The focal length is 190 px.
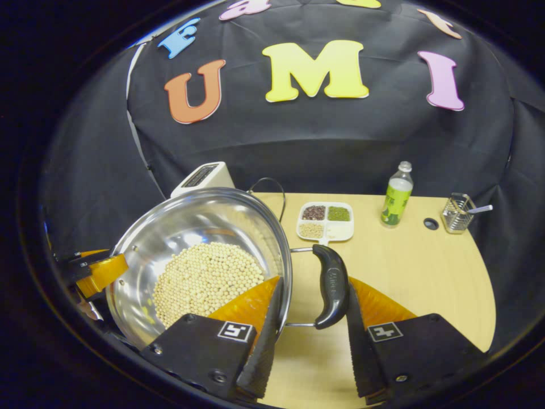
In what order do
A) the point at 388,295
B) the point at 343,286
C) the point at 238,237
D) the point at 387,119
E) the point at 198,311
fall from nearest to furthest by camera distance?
the point at 343,286 < the point at 198,311 < the point at 238,237 < the point at 388,295 < the point at 387,119

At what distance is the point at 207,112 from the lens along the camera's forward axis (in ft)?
2.060

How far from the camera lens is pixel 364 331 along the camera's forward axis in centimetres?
6.0

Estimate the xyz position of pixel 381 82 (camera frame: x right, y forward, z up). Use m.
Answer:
(0.338, 0.406, 0.487)

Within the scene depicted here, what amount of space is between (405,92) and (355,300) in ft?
2.329

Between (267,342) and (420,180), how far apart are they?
2.679ft

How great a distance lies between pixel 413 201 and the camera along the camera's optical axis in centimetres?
49.5

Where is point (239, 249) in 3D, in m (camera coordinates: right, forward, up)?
(-0.048, 0.243, -0.069)

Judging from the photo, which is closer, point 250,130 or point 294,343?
point 294,343

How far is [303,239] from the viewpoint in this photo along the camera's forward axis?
479mm

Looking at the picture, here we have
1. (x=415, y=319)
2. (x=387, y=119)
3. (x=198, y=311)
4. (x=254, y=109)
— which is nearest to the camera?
(x=415, y=319)

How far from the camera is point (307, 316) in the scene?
0.980 feet

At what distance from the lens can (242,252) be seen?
0.238 m

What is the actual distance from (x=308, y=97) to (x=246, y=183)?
48.3 centimetres

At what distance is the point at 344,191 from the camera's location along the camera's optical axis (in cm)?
71.8

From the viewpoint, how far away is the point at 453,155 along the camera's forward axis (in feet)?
1.432

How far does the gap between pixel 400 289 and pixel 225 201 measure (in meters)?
0.404

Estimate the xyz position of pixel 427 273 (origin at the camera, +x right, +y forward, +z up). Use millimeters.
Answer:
(358, 287, -191)

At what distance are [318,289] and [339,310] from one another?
29.3cm

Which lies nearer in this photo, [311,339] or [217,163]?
[311,339]

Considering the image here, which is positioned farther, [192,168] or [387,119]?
[192,168]

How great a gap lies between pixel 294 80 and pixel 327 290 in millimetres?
698

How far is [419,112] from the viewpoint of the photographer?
408mm
